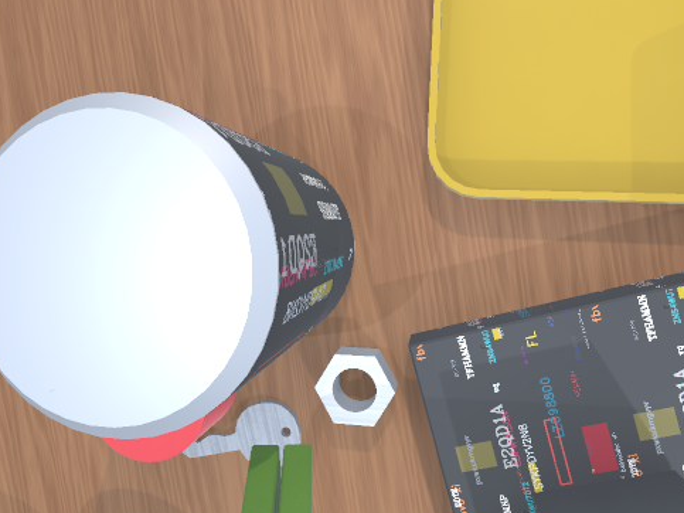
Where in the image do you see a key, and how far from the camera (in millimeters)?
(252, 430), 226 millimeters

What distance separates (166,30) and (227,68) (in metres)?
0.030

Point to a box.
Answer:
(609, 411)

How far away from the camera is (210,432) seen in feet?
0.762

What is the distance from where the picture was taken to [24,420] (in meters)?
0.247

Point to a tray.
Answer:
(606,58)

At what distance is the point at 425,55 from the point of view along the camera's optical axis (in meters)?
0.209

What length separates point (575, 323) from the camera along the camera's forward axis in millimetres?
185

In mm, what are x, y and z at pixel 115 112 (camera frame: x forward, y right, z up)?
(113, -46, 29)

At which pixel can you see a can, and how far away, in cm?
(146, 262), 11.4 cm

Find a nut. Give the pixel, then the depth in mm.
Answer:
(349, 406), 213 mm

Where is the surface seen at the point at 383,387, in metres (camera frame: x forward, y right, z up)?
(0.205, 0.015, -0.047)

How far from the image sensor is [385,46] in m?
0.211

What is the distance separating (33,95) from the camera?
9.35 inches

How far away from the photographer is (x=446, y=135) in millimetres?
206

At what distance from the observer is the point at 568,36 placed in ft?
0.648
